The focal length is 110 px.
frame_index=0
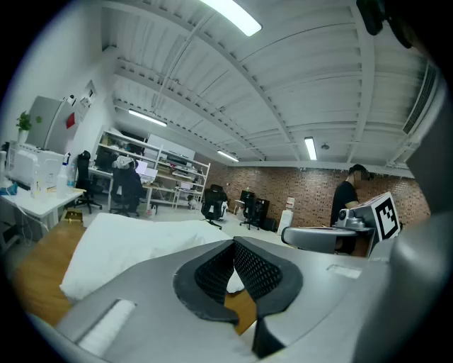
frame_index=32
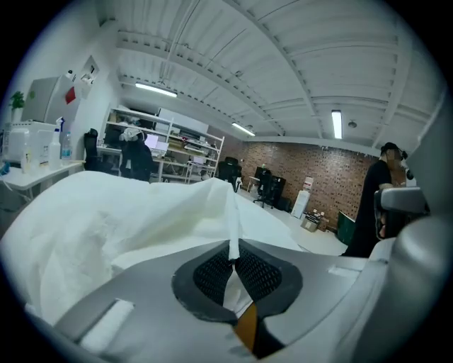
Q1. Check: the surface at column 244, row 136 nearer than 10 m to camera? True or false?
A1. true

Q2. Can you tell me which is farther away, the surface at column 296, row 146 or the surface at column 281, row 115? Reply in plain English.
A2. When the surface at column 296, row 146 and the surface at column 281, row 115 are compared by camera distance, the farther is the surface at column 296, row 146.

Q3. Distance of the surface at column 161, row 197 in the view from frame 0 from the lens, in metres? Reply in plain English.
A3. The z-distance from the camera to the surface at column 161, row 197 in the view from frame 0 is 3.29 m.

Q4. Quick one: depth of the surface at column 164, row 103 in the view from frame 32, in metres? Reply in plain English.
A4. The camera is separated from the surface at column 164, row 103 in the view from frame 32 by 2.72 m.

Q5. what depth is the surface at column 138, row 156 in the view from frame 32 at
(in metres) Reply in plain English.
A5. The scene depth at the surface at column 138, row 156 in the view from frame 32 is 1.50 m.

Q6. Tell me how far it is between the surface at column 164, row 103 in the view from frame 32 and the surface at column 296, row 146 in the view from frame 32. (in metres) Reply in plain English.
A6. Straight-line distance, the surface at column 164, row 103 in the view from frame 32 to the surface at column 296, row 146 in the view from frame 32: 4.79 m.

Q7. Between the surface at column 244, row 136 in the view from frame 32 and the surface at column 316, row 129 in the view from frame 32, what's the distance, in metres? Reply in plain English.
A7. The Euclidean distance from the surface at column 244, row 136 in the view from frame 32 to the surface at column 316, row 129 in the view from frame 32 measures 3.20 m.

